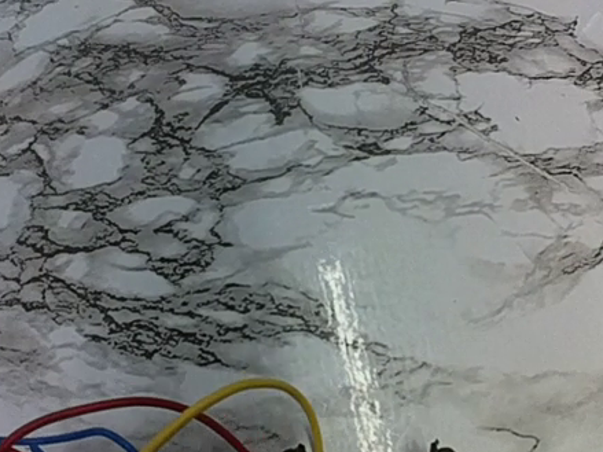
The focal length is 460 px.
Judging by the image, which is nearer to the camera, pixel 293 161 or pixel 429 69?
pixel 293 161

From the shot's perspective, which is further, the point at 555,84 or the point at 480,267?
the point at 555,84

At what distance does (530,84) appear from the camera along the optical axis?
162 mm

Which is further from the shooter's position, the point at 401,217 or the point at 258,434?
the point at 401,217

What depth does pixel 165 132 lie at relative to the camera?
5.81 inches

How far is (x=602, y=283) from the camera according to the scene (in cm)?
12.0

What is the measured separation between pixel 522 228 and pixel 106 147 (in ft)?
0.45

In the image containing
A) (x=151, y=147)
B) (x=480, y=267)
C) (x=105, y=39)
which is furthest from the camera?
(x=105, y=39)

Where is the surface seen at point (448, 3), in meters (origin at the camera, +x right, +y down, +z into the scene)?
(0.065, -0.102, 0.188)

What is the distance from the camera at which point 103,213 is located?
133 mm

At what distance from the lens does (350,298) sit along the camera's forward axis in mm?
119

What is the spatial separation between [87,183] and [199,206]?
1.59 inches

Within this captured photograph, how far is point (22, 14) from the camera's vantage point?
0.622 feet

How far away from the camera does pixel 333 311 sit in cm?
11.8

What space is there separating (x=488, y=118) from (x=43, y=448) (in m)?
0.17

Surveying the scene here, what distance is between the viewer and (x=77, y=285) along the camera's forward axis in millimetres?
121

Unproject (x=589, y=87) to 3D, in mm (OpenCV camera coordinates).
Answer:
(120, -60, 163)

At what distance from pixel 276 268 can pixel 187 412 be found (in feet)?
0.15

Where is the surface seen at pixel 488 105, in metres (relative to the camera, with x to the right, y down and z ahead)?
(0.067, -0.044, 0.155)

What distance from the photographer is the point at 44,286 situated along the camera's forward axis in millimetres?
121

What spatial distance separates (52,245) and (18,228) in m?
0.02

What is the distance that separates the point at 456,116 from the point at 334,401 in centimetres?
10.4

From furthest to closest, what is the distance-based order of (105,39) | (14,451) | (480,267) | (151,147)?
(105,39) → (151,147) → (480,267) → (14,451)
